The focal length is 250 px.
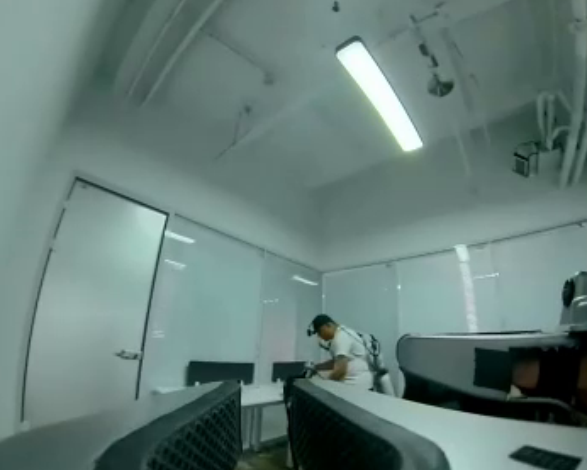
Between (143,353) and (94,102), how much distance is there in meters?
2.380

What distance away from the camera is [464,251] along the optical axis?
2.750m

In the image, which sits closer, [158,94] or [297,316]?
[158,94]

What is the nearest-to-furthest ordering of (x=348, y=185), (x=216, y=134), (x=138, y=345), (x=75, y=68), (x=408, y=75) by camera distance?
(x=75, y=68), (x=138, y=345), (x=408, y=75), (x=216, y=134), (x=348, y=185)

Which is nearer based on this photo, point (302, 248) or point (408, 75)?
point (408, 75)

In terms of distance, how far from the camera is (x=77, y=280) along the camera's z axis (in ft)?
5.044

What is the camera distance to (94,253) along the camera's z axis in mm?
1690

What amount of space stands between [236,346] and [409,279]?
2.228 m

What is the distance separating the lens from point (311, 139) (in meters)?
3.311

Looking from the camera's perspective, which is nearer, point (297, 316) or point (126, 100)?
point (126, 100)

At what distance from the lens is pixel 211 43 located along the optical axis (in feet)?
6.449

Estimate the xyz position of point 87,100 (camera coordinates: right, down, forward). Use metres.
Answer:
(-1.881, -1.318, 1.828)

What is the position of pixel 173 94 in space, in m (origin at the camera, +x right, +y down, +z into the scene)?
(-1.249, -1.557, 2.426)

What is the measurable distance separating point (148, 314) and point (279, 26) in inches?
107.76

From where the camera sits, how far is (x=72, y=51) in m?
1.048

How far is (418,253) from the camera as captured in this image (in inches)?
122.53

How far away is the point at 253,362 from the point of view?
2629mm

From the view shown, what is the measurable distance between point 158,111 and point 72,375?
8.750 feet

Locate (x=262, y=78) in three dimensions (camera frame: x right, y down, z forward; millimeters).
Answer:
(-284, -1591, 2398)

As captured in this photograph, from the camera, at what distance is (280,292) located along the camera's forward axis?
3219 mm

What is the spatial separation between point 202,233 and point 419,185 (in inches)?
111.70

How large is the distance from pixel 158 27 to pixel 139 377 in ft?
9.134

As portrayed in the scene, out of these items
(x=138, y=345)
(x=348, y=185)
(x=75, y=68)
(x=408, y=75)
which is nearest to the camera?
(x=75, y=68)
